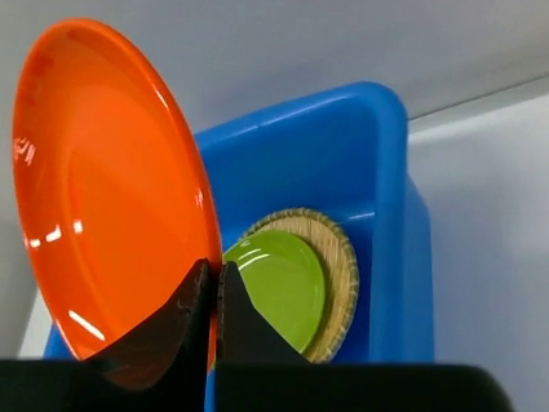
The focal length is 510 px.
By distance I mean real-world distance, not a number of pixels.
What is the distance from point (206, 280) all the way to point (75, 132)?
0.118 meters

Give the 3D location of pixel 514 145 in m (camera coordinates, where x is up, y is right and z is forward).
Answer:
(0.053, 0.211, 0.460)

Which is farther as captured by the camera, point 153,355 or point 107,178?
point 107,178

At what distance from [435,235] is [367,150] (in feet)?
0.340

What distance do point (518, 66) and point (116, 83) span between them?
421 mm

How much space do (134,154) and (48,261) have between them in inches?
3.31

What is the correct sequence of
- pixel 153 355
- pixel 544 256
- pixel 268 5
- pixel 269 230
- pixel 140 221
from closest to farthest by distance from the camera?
pixel 153 355
pixel 140 221
pixel 544 256
pixel 268 5
pixel 269 230

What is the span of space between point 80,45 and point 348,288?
32.5 cm

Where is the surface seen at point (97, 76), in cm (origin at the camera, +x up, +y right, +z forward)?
(4.8, -6.6, 18.4)

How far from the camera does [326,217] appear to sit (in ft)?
1.595

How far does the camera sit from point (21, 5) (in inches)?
17.54

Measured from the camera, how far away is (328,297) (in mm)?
455

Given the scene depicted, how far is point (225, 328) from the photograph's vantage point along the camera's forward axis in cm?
9.2

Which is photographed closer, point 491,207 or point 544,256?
point 544,256

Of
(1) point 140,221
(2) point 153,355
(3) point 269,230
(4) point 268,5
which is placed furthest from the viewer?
(3) point 269,230

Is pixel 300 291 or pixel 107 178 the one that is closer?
pixel 107 178

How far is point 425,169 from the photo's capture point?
1.651ft

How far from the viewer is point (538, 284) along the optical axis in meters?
0.399

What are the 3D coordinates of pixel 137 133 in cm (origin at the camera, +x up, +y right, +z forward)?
(2.6, -4.9, 17.7)

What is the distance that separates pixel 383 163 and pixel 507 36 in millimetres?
204

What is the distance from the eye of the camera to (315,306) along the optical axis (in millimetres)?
452

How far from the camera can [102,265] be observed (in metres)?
0.212

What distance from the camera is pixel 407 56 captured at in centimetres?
48.1
